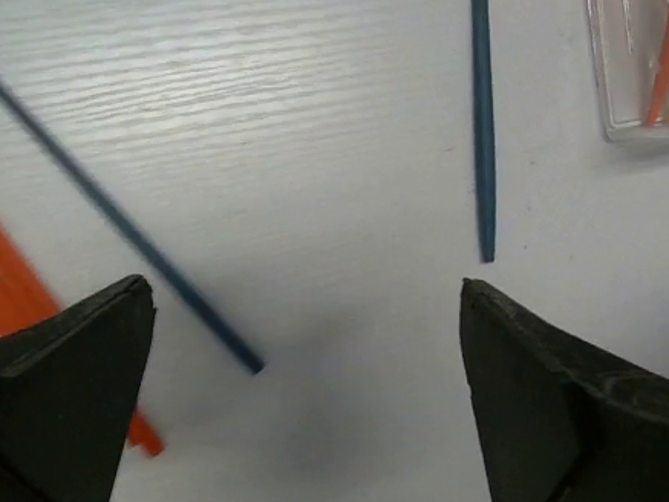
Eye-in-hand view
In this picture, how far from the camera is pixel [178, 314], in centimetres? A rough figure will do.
25
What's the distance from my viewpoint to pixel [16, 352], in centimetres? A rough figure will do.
9
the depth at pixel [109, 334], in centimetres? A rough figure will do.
12
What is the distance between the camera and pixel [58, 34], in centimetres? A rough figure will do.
23
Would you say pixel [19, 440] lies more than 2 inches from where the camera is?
Yes
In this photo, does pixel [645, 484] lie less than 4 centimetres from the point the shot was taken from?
No
